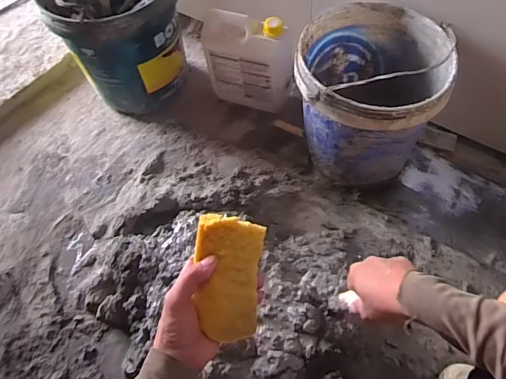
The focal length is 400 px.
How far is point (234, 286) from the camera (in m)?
0.45
